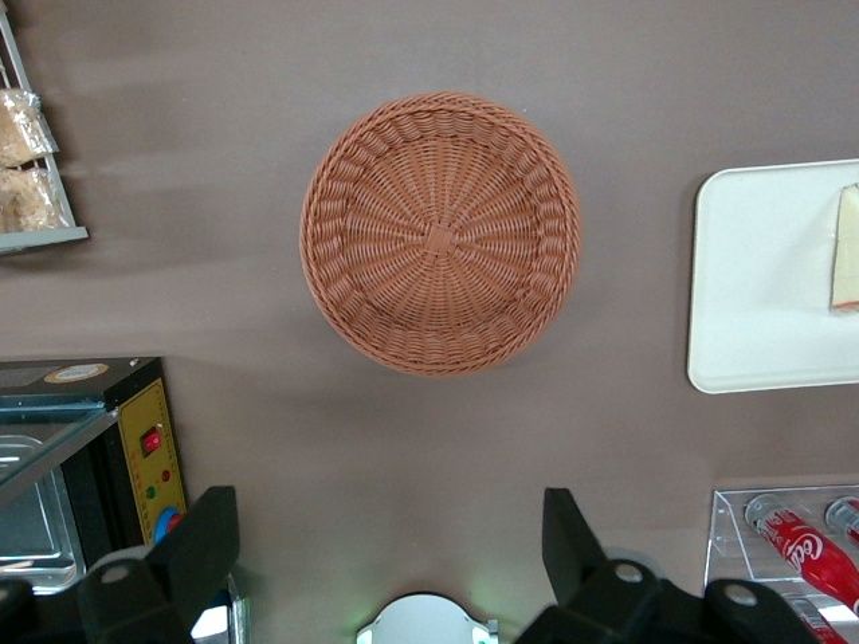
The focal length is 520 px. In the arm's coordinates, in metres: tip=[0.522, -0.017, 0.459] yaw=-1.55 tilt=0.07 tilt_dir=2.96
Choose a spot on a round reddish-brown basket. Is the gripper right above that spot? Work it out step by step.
Round reddish-brown basket: at (443, 227)
Where the gripper would land: (425, 283)
Offset right in the image ≈ 0.020 m
Offset up in the image ≈ 0.064 m
Image right, in the arm's axes = (cos(yaw), sin(yaw)) = (cos(-1.55), sin(-1.55)) = (0.021, -1.000)
Image up, in the arm's axes = (-sin(yaw), cos(yaw)) = (1.000, 0.021)
Move = offset right · image right + offset up · image up = 0.020 · (0.021, -1.000) + 0.064 · (1.000, 0.021) = (0.064, -0.019) m
New position = tip + move = (0.522, -0.017) + (0.064, -0.019) = (0.586, -0.036) m
Length of the move = √(0.064² + (-0.019)²) = 0.067 m
Lined up (within 0.02 m)? 0.067 ≥ 0.02, so no
